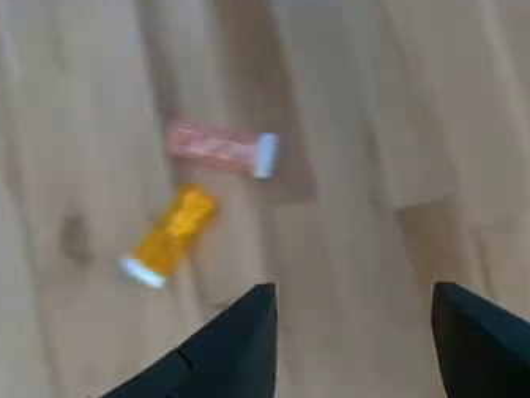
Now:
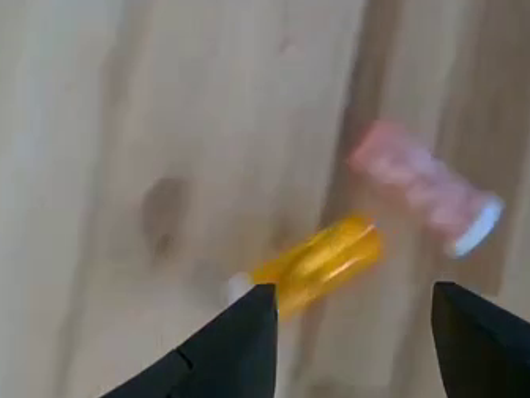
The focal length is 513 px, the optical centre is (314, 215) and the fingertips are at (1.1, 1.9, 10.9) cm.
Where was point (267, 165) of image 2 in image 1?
[125, 179]
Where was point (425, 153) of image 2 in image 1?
[221, 124]
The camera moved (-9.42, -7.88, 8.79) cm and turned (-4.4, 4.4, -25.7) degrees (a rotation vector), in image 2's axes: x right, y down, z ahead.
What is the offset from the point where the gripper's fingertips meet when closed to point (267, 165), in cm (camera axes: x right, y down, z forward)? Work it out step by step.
Match in image 1: (125, 179)
Lens distortion: small
Without the rotation = (125, 179) rotated by (4.4, -4.4, 25.7) degrees = (122, 47)
Disparity in x = 122 - 267 = -145 px
Pixels from centre = 122 - 314 = -192 px
Depth = (focal length * move right - pixels from centre * move ahead) / disparity = (513 * (-9.42) - (-192) * 8.79) / (-145) = (-4832.46 - (-1687.68)) / (-145) = -3144.78 / (-145) = 21.7 cm
Right of the camera = (x - centre x) * depth / focal length = (267 - 314) * 21.7 / 513 = -2.0 cm
Down from the camera = (y - centre y) * depth / focal length = (165 - 215) * 21.7 / 513 = -2.1 cm
From the fingertips = (right, down, depth) - fingertips = (-2.0, -2.1, 21.7) - (1.1, 1.9, 10.9) = (-3.1, -4.0, 10.8) cm
If I closed now, would that point be between the fingertips? no
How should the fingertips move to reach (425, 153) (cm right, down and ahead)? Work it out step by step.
Match in image 1: (221, 124)
Lens distortion: small
Without the rotation = (221, 124) rotated by (4.4, -4.4, 25.7) degrees = (238, 41)
Disparity in x = 238 - 425 = -187 px
Pixels from centre = 238 - 314 = -76 px
Depth = (focal length * move right - pixels from centre * move ahead) / disparity = (513 * (-9.42) - (-76) * 8.79) / (-187) = (-4832.46 - (-668.04)) / (-187) = -4164.42 / (-187) = 22.3 cm
Right of the camera = (x - centre x) * depth / focal length = (425 - 314) * 22.3 / 513 = 4.8 cm
Down from the camera = (y - centre y) * depth / focal length = (153 - 215) * 22.3 / 513 = -2.7 cm
From the fingertips = (right, down, depth) - fingertips = (4.8, -2.7, 22.3) - (1.1, 1.9, 10.9) = (3.7, -4.6, 11.4) cm
If I closed now, would that point be between the fingertips? no
